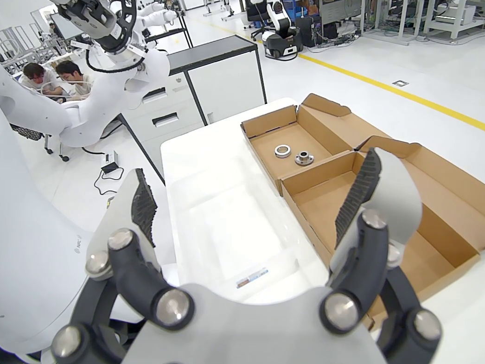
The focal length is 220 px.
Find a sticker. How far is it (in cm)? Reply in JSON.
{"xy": [263, 271], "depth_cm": 44.5}
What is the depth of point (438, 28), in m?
3.232
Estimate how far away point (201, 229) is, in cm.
54.8
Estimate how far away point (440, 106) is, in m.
1.969
